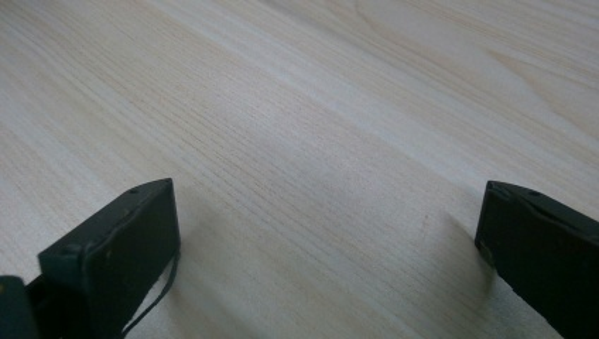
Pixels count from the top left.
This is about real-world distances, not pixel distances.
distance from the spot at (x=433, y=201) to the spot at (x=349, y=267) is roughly 0.037 m
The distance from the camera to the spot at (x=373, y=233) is 0.100 m.
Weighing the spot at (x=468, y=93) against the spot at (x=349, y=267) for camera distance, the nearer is the spot at (x=349, y=267).
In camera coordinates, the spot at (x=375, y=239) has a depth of 0.099 m.
